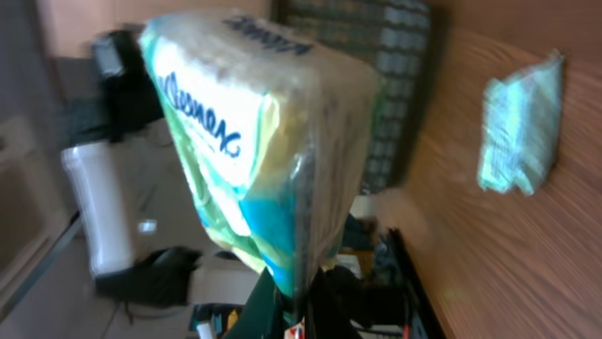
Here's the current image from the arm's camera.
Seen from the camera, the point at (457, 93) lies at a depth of 17.0 in.
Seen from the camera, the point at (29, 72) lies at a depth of 78.8 in.
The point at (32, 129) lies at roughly 78.2 in from the camera.
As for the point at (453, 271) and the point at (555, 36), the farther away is the point at (453, 271).
